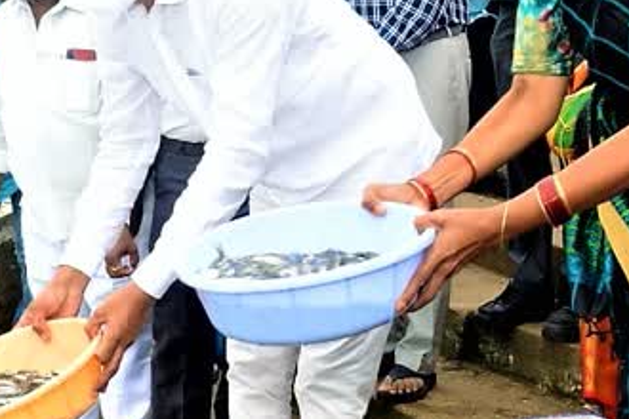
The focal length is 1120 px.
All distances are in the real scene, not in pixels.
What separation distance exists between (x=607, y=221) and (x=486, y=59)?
369cm

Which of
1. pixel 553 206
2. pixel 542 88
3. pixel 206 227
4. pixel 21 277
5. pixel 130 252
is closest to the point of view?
pixel 553 206

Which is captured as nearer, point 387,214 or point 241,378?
point 387,214

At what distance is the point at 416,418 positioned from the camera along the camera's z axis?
3891mm

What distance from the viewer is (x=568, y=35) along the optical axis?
92.4 inches

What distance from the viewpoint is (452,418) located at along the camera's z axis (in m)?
3.86

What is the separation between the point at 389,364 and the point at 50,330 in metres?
1.59

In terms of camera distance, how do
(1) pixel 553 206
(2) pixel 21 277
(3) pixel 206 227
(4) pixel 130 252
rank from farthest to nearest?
(2) pixel 21 277
(4) pixel 130 252
(3) pixel 206 227
(1) pixel 553 206

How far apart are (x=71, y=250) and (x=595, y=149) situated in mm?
1743

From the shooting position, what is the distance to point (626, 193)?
2207mm

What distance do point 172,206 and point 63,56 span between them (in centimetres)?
96

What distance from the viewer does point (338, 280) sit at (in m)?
2.18

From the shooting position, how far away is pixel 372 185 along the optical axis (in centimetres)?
260

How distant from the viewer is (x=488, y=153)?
2.54 metres

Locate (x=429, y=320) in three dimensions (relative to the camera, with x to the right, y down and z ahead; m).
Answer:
(0.40, 0.39, 4.07)

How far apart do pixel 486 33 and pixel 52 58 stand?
2.38 m

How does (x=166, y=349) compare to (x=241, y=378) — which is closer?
(x=241, y=378)

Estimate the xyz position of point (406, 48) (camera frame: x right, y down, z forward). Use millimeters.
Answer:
(349, -615, 4275)

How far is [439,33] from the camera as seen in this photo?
169 inches

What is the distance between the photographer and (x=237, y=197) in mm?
2995

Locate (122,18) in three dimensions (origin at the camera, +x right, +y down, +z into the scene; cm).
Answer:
(-55, -55, 314)

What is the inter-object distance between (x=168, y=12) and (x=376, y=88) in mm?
617

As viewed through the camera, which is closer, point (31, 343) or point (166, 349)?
point (31, 343)
